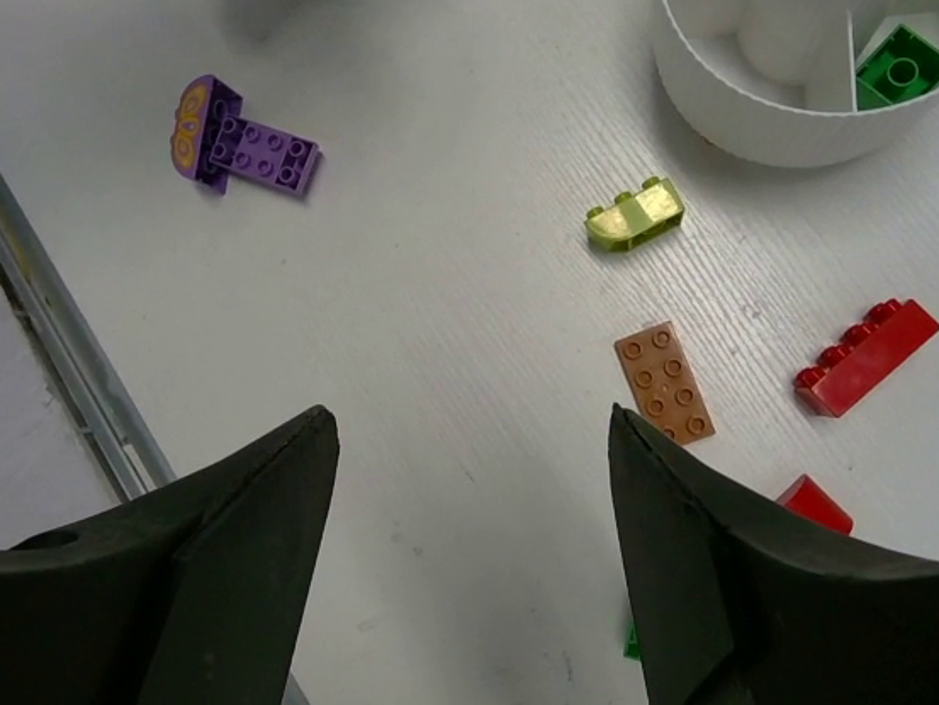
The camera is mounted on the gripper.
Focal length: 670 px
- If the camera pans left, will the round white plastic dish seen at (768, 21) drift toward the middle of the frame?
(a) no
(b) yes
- a
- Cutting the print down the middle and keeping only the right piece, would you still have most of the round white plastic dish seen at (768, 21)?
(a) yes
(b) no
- a
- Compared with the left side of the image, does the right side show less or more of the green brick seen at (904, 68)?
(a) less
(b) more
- b
